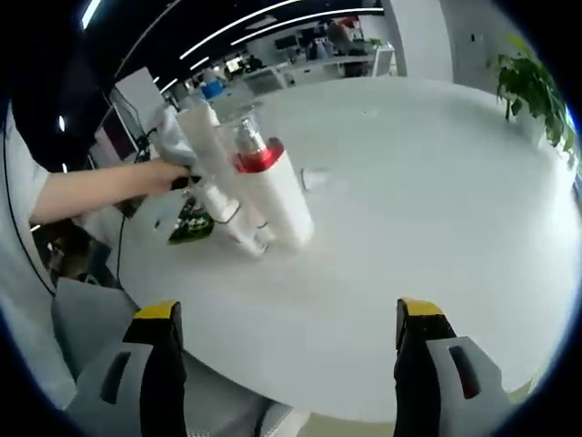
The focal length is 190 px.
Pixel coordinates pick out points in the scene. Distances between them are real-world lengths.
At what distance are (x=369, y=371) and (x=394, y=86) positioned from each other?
0.90 meters

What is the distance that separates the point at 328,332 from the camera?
0.525ft

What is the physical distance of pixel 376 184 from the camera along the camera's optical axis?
26.1 centimetres

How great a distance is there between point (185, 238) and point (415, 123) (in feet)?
1.83

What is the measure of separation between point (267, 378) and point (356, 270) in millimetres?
148

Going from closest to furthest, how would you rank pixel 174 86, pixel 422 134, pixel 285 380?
pixel 285 380 < pixel 422 134 < pixel 174 86

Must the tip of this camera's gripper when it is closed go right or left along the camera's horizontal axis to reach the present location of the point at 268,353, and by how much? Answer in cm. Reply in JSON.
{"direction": "left", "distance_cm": 3.1}

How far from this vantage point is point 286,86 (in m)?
1.67

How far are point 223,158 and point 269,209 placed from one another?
0.07 meters

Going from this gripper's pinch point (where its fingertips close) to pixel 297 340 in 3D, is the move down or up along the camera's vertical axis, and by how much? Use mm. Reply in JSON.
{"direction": "down", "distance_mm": 65}

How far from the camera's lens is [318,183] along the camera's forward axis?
301 millimetres

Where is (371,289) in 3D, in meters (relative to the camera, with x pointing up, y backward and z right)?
(-0.071, -0.174, 0.085)

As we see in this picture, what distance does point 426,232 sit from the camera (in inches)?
7.34

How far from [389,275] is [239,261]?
0.19m

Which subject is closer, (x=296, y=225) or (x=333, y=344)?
(x=333, y=344)

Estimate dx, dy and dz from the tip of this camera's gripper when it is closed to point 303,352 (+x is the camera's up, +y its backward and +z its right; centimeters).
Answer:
(-7.3, -2.6, 0.3)

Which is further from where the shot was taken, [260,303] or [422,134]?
[422,134]

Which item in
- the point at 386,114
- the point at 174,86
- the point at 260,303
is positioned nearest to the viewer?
the point at 260,303

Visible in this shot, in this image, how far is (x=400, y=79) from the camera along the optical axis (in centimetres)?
62.8

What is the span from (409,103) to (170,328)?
68.8cm

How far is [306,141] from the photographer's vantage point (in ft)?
1.33

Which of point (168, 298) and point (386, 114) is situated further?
point (386, 114)

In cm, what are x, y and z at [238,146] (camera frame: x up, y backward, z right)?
(6.0, -14.8, -4.1)

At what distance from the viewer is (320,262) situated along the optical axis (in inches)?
8.39

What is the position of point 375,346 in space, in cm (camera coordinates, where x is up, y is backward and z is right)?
(-11.7, -13.6, 8.0)

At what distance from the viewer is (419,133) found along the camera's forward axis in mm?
311

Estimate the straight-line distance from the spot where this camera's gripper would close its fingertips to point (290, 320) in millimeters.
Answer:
72
